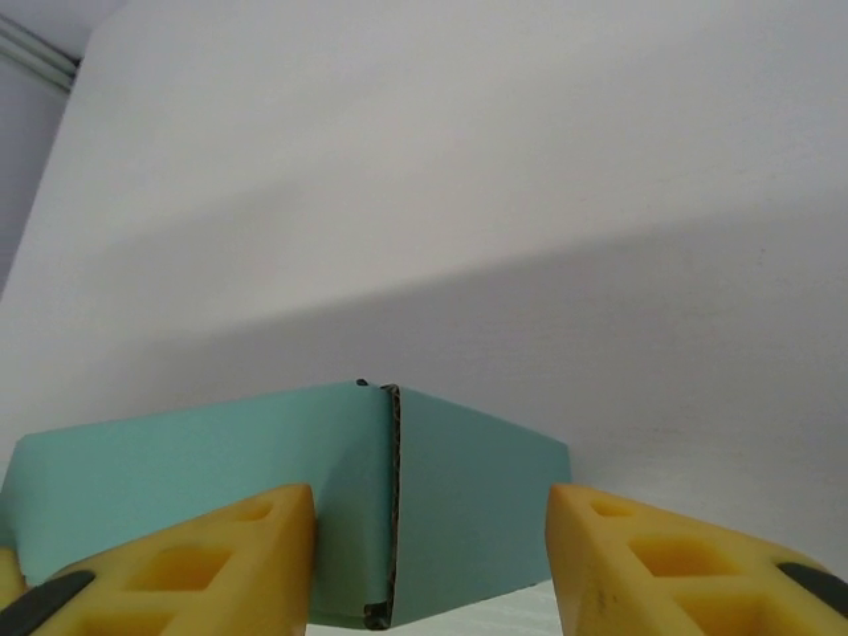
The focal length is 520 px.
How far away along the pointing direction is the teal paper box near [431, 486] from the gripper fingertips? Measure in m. That'd be 0.006 m.
